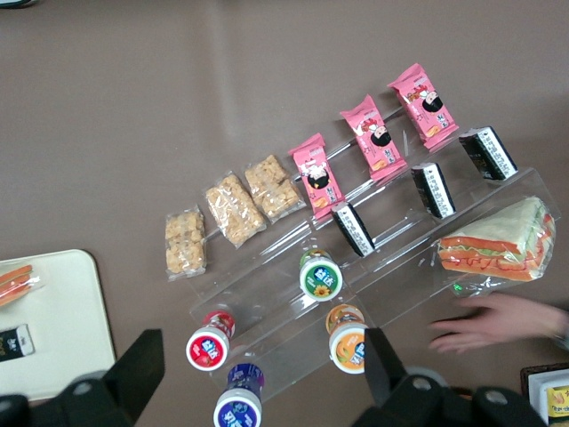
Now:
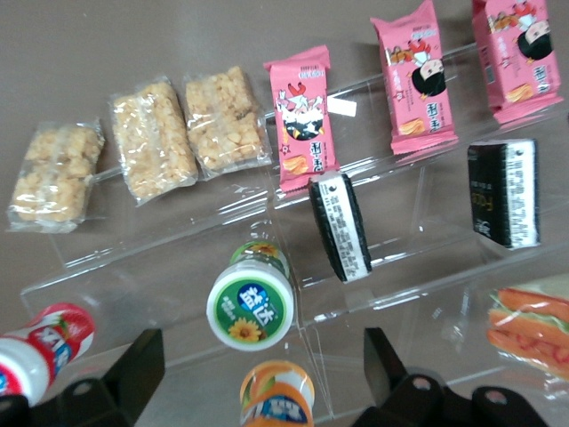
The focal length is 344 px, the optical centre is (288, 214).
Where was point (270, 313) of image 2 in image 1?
[331, 279]
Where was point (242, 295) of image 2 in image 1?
[316, 274]
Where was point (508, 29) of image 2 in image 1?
[415, 100]
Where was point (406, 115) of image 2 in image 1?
[374, 159]
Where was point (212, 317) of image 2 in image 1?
[304, 288]
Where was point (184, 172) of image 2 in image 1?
[258, 222]
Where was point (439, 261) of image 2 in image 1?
[422, 235]
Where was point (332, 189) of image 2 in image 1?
[344, 213]
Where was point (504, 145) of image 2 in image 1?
[422, 169]
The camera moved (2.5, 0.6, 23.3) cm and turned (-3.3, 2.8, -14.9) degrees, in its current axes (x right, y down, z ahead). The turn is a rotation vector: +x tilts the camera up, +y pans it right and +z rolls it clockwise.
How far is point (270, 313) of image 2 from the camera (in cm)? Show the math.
Match in image 1: (331, 279)
Lens distortion: small
With the camera's turn undone = (331, 279) rotated by (3.3, -2.8, 14.9) degrees = (299, 265)
Shift in y = 265 - 313 = -48 px
Pixels from centre = 265 - 214 = 51 px
Depth = (focal length * move down - pixels from centre * move ahead) / shift = (344 * 0.6 - 51 * 23.3) / (-48) = (206.4 - 1188.3) / (-48) = -981.9 / (-48) = 20.5 cm
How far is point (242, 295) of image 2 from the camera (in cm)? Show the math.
Match in image 1: (316, 274)
Lens distortion: small
With the camera's turn undone = (316, 274) rotated by (3.3, -2.8, 14.9) degrees = (286, 257)
Shift in x = 286 - 242 = 44 px
Pixels from centre = 286 - 288 = -2 px
Depth = (focal length * move right - pixels from centre * move ahead) / shift = (344 * 2.5 - (-2) * 23.3) / 44 = (860 - (-46.6)) / 44 = 906.6 / 44 = 20.6 cm
